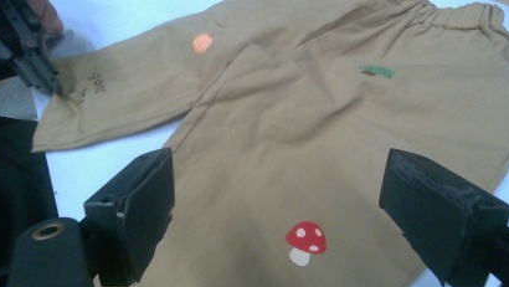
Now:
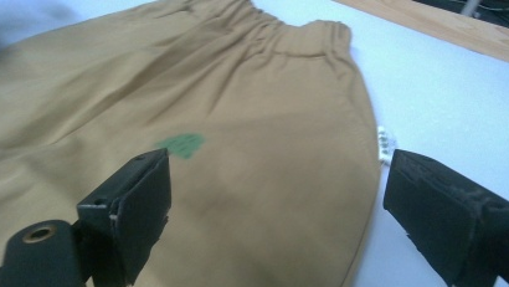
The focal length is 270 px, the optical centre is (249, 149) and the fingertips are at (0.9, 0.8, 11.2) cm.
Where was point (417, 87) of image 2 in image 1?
out of view
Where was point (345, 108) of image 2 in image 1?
[502, 64]
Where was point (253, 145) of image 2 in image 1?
[432, 78]
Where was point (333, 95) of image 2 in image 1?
[488, 55]
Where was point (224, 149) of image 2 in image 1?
[410, 77]
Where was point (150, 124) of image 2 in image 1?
[345, 54]
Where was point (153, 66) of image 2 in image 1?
[353, 12]
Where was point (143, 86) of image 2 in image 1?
[345, 24]
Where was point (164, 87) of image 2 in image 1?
[356, 30]
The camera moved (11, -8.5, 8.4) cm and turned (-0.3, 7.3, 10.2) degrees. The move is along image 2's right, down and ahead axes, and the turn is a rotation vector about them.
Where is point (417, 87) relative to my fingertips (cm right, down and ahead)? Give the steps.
Same point in image 1: out of view, so can't triangulate
Depth by eye ≈ 20.2 cm
Right of the camera = (x - centre x) * depth / focal length = (417 - 249) * 20.2 / 270 = 12.6 cm
Down from the camera = (y - centre y) * depth / focal length = (87 - 149) * 20.2 / 270 = -4.6 cm
From the fingertips = (right, down, depth) - fingertips = (12.6, -4.6, 20.2) - (0.9, 0.8, 11.2) = (11.7, -5.4, 9.0) cm
Would closing now pinch that exact spot? no
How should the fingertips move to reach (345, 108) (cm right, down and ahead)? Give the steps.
Same point in image 1: (502, 64)
Lens distortion: small
Without the rotation = (502, 64) rotated by (0.3, -7.3, -10.2) degrees = (428, 34)
Shift in x = 428 - 345 = 83 px
Pixels from centre = 428 - 249 = 179 px
Depth = (focal length * move right - pixels from centre * move ahead) / shift = (270 * 11 - 179 * 8.4) / 83 = (2970 - 1503.6) / 83 = 1466.4 / 83 = 17.7 cm
Right of the camera = (x - centre x) * depth / focal length = (345 - 249) * 17.7 / 270 = 6.3 cm
Down from the camera = (y - centre y) * depth / focal length = (108 - 149) * 17.7 / 270 = -2.7 cm
From the fingertips = (right, down, depth) - fingertips = (6.3, -2.7, 17.7) - (0.9, 0.8, 11.2) = (5.4, -3.5, 6.5) cm
Would closing now pinch that exact spot? no
